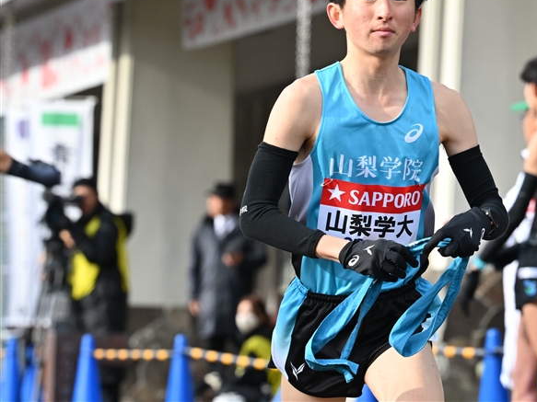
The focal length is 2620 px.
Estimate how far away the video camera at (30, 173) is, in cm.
1306.2
